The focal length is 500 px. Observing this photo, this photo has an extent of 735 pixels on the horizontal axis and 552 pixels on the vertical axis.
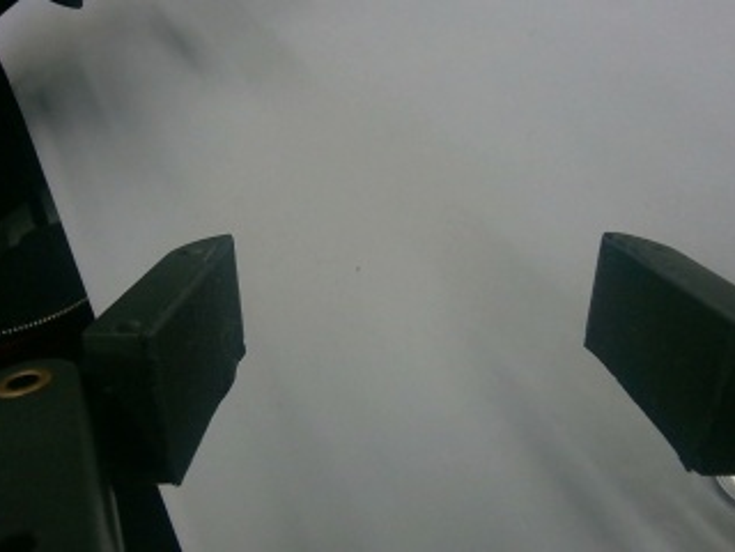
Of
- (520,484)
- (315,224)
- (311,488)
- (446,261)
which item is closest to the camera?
(520,484)

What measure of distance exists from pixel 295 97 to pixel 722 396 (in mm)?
244

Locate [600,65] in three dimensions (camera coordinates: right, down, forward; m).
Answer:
(0.100, -0.090, 0.210)

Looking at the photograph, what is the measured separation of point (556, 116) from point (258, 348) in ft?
0.514

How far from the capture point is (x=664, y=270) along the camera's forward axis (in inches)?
3.26

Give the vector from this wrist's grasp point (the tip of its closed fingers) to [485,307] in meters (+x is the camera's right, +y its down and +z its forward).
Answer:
(0.031, 0.005, 0.068)

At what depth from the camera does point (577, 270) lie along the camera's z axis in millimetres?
174

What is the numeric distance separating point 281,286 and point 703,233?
0.525 ft

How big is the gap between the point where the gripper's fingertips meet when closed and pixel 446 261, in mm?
85

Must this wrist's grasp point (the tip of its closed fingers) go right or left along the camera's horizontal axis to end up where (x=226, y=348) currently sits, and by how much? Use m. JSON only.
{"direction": "left", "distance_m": 0.038}

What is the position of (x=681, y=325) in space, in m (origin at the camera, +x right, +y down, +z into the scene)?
(0.050, 0.008, 0.078)

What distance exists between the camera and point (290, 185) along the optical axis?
0.789 ft

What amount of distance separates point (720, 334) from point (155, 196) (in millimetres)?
265

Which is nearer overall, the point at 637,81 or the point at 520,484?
the point at 520,484

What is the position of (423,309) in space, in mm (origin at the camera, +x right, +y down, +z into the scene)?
(21, 13, 188)

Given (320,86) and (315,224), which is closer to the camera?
(315,224)

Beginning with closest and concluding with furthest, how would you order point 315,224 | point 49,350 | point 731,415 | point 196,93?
point 731,415
point 315,224
point 49,350
point 196,93

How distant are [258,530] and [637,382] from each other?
5.47 inches

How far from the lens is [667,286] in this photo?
0.263 feet

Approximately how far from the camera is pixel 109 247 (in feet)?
0.872

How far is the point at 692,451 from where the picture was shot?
0.076 m

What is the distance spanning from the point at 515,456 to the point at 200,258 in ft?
0.382

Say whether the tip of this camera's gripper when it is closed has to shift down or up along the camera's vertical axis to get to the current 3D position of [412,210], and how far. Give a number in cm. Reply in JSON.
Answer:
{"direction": "up", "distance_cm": 3.4}

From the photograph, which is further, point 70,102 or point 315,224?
point 70,102

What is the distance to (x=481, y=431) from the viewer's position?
0.531 ft

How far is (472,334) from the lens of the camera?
0.177 meters

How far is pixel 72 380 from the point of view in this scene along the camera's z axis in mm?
68
